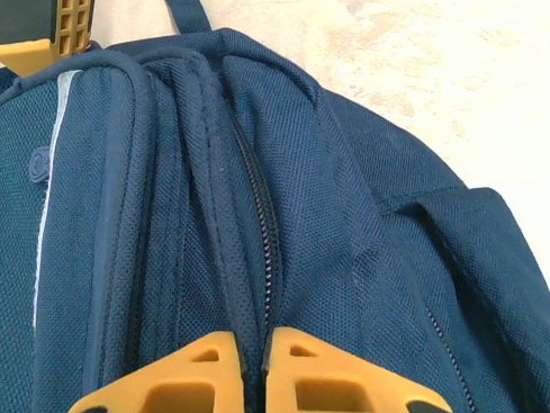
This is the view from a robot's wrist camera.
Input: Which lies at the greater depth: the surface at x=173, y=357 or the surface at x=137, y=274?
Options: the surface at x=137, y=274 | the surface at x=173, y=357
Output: the surface at x=137, y=274
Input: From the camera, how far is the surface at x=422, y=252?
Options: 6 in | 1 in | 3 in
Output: 6 in
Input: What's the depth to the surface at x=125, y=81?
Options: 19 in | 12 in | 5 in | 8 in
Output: 5 in
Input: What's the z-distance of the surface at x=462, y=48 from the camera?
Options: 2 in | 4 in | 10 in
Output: 10 in
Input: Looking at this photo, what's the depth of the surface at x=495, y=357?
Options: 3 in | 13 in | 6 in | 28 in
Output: 6 in
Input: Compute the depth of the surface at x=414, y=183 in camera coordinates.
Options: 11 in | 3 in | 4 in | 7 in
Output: 7 in
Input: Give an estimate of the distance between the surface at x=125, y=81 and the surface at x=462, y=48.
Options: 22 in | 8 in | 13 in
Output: 8 in
